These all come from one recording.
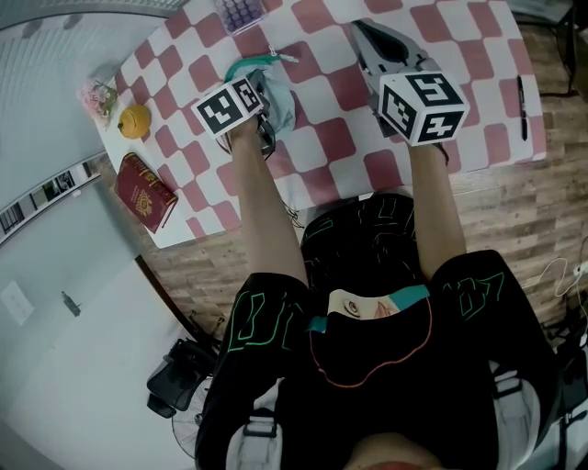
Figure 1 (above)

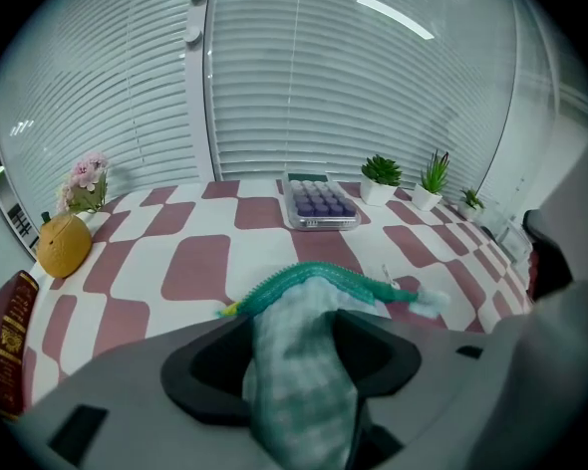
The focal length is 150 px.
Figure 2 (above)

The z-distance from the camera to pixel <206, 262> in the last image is 13.6 centimetres.
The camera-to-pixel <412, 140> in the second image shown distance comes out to 30.9 centimetres.
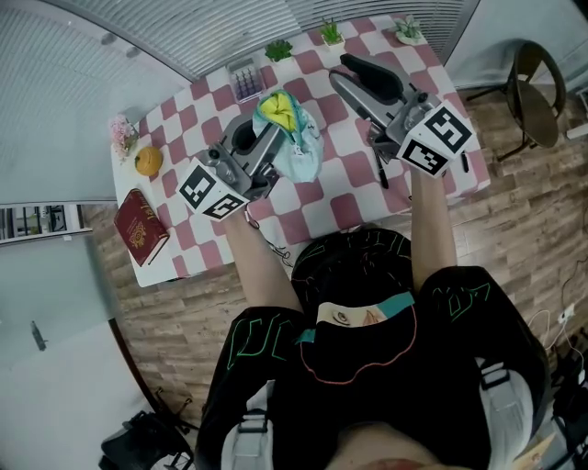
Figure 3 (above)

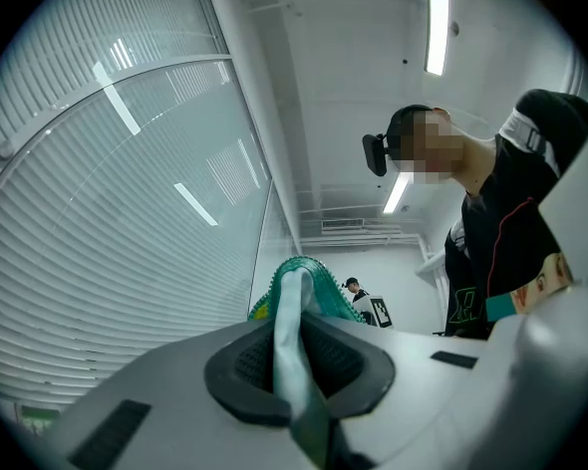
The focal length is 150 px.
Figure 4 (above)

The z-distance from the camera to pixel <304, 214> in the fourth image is 342.9 centimetres.
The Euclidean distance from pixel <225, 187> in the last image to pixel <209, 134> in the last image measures 26.7 centimetres.
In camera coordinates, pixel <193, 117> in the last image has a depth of 45.7 centimetres.
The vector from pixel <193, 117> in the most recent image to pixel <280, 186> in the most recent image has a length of 129.5 centimetres.
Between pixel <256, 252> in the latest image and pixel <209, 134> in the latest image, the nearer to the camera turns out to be pixel <209, 134> in the latest image.
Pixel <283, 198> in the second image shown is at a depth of 24.3 centimetres.
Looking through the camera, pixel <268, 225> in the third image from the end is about 18.8 centimetres away.
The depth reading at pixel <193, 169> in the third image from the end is 27.2 centimetres.
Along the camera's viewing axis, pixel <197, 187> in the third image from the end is 25.3 centimetres out.
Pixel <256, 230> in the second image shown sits 17.8 centimetres from the camera.
